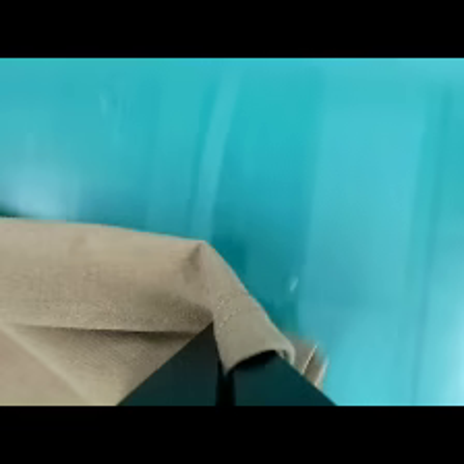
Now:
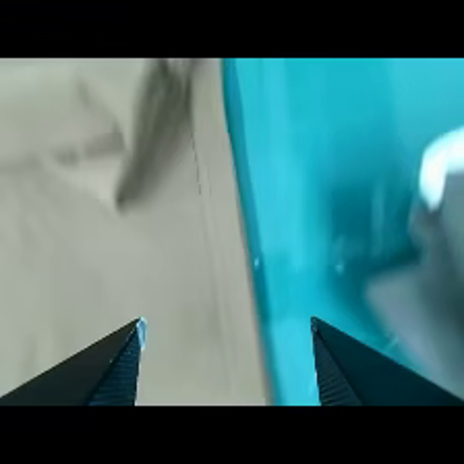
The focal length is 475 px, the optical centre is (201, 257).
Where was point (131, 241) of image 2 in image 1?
out of view
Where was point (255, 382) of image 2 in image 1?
out of view
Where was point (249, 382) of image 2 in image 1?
out of view
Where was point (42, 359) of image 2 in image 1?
out of view
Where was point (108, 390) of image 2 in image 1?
on the gripper
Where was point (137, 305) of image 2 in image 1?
out of view
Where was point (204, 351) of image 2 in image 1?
out of view
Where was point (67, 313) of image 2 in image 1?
out of view
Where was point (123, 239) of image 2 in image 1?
out of view
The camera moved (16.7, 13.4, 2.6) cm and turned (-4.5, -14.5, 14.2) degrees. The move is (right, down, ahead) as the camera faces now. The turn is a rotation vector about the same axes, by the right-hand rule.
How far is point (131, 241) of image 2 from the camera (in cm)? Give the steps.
Match in image 1: out of view, so can't triangulate
Depth by eye ≈ 29.5 cm
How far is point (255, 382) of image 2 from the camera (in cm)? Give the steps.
Match in image 1: out of view, so can't triangulate
Depth by eye ≈ 28.3 cm
